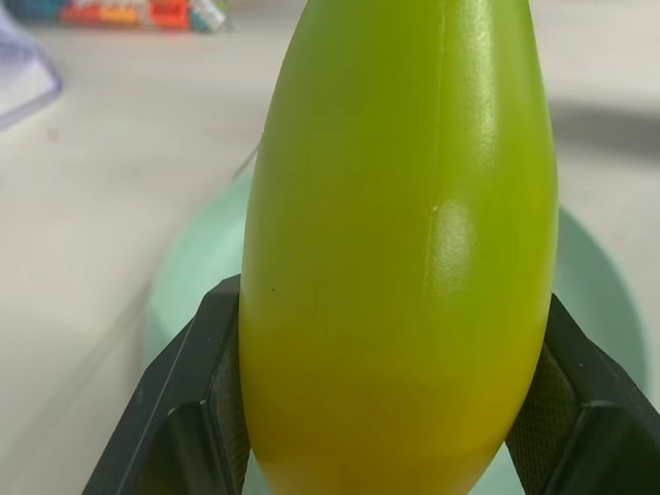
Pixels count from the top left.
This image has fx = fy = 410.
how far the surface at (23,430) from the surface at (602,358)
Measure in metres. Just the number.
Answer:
0.206
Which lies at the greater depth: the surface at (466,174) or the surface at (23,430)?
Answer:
surface at (23,430)
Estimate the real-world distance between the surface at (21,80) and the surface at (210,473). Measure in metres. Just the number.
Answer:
0.365
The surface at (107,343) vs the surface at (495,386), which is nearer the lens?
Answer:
surface at (495,386)
